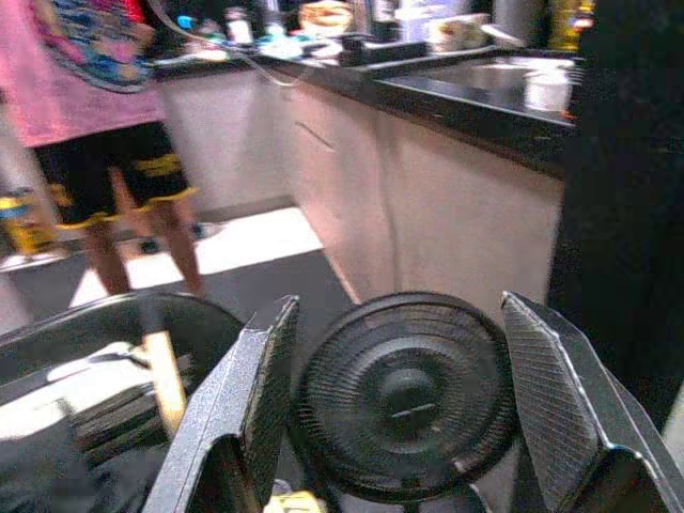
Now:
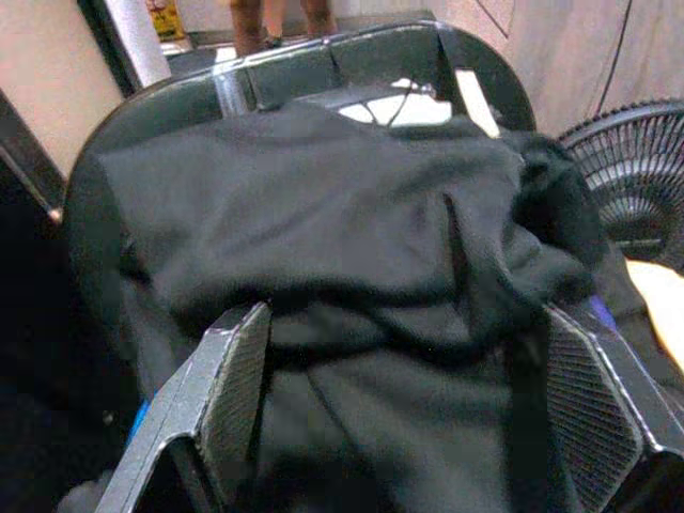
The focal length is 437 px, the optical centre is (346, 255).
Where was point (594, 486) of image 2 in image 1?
on the gripper
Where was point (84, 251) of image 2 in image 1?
out of view
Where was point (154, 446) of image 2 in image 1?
on the gripper
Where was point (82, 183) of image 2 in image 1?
out of view
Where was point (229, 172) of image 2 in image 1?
out of view
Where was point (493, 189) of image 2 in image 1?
out of view
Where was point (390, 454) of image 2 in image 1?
out of view
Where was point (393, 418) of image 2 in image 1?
out of view
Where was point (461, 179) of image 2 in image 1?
out of view
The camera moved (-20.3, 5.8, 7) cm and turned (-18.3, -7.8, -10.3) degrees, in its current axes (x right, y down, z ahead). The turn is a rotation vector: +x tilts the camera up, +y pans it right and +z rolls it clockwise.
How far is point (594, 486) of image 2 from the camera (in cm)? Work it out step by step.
In image 1: it moves with the camera, so can't triangulate
Estimated depth ≈ 7.6 cm
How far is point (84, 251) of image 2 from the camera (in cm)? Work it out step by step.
In image 1: out of view, so can't triangulate
Estimated depth ≈ 33.9 cm
